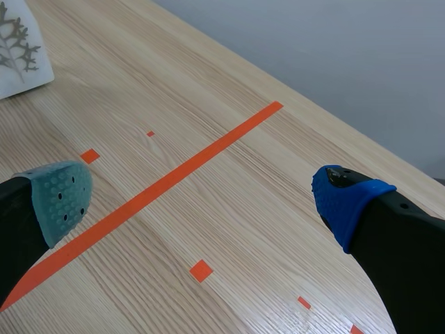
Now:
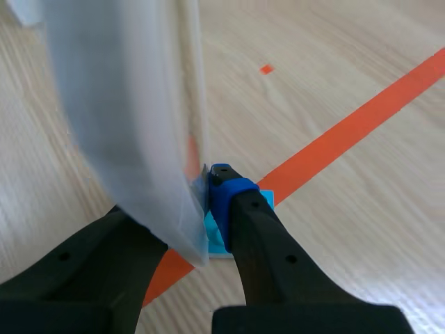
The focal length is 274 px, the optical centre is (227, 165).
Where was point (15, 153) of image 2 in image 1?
out of view
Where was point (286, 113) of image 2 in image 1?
[160, 157]
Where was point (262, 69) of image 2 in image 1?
[147, 134]
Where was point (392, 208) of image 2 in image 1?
[208, 199]
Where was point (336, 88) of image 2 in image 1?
[187, 143]
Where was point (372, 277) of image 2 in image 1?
[196, 228]
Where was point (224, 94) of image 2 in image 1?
[125, 148]
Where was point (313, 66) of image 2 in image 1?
[176, 132]
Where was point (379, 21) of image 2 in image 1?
[213, 107]
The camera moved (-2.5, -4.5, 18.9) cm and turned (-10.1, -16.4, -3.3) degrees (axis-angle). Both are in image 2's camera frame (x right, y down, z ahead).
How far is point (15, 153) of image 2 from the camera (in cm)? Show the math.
In image 1: out of view, so can't triangulate
Depth ≈ 19.6 cm
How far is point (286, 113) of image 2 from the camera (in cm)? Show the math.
In image 1: (160, 157)
Lens distortion: small
Without the rotation = (160, 157) rotated by (10.1, 16.4, 3.3) degrees = (241, 107)
Parallax in x = 241 − 286 = -45 px
Pixels from centre = 241 − 227 = 14 px
Depth = (focal length × move right − pixels from centre × move ahead) ÷ parallax = (274 × (-2.5) − 14 × 18.9) ÷ (-45) = (-685 − 264.6) ÷ (-45) = -949.6 ÷ (-45) = 21.1 cm
